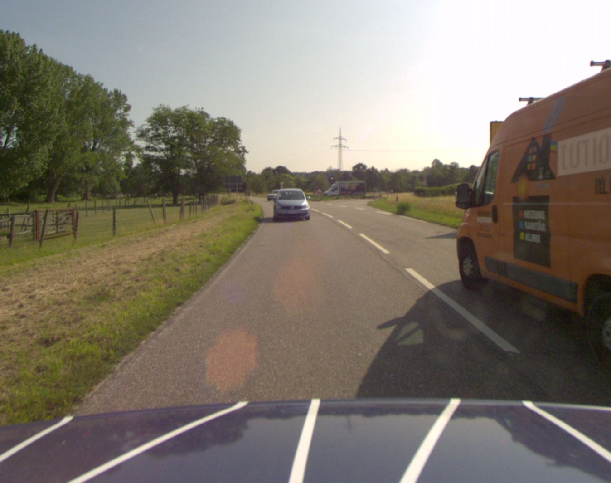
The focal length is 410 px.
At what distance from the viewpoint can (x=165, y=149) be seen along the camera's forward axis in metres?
68.1

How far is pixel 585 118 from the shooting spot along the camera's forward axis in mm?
3334

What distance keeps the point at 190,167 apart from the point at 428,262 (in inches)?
2645

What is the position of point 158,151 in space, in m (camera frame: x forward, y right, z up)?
(73.36, -26.30, 16.36)

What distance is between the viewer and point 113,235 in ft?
72.8

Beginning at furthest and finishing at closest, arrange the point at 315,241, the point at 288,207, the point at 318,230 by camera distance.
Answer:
the point at 288,207
the point at 318,230
the point at 315,241

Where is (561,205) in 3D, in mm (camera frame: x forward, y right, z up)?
(3613, 2290, 333)

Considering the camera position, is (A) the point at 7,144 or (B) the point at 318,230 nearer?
(B) the point at 318,230

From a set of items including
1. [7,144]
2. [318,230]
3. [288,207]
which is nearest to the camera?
[318,230]

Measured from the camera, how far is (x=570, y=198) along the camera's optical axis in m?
3.50

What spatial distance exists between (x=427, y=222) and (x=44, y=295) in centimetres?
1460

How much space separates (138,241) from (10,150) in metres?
77.5

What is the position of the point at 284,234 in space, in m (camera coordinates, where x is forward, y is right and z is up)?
(15.03, -0.73, 0.31)

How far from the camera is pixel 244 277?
8206mm

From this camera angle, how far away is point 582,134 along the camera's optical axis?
337 centimetres

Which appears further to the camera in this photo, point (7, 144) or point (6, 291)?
point (7, 144)

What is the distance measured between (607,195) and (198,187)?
7934cm

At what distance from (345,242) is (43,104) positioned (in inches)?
3294

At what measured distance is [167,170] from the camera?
68.4m

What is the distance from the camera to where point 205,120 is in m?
73.8

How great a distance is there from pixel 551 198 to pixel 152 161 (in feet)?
252

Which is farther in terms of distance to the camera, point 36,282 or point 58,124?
point 58,124

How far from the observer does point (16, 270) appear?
11870mm
